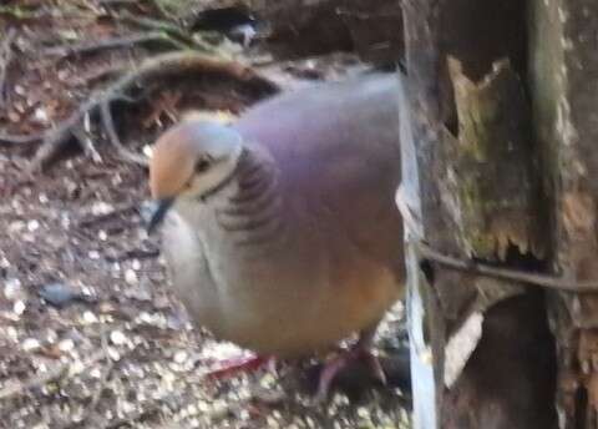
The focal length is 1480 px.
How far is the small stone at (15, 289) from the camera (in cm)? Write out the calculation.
Opposite edges: (3, 293), (25, 293)
Real size ≈ 4.0 cm
Apparent size = 25 - 3 = 22 px
Distance from the camera = focal length * real size / apparent size = 1480 * 4.0 / 22 = 269.1 cm
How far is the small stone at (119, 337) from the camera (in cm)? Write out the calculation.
Opposite edges: (109, 339), (127, 339)
Real size ≈ 3.0 cm
Apparent size = 127 - 109 = 18 px
Distance from the camera = focal length * real size / apparent size = 1480 * 3.0 / 18 = 246.7 cm
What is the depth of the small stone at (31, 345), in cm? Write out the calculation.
Opposite edges: (21, 344), (40, 344)
Real size ≈ 3.1 cm
Apparent size = 40 - 21 = 19 px
Distance from the camera = focal length * real size / apparent size = 1480 * 3.1 / 19 = 241.5 cm
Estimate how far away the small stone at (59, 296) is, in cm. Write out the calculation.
Opposite edges: (40, 288), (76, 300)
Real size ≈ 6.6 cm
Apparent size = sqrt((76 - 40)^2 + (300 - 288)^2) = 38 px
Distance from the camera = focal length * real size / apparent size = 1480 * 6.6 / 38 = 257.1 cm
